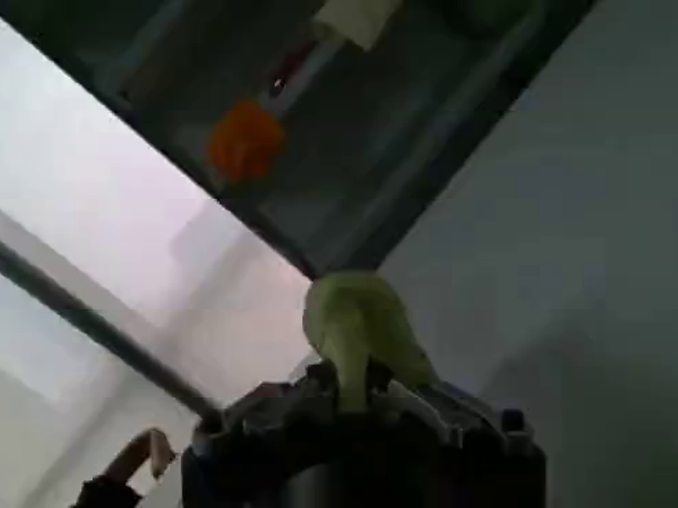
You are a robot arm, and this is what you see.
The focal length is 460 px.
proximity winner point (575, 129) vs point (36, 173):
Point (575, 129).
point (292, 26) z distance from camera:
1.5 m.
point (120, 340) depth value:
1.7 m.
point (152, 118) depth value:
1.4 m.
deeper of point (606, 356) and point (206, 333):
Point (206, 333).
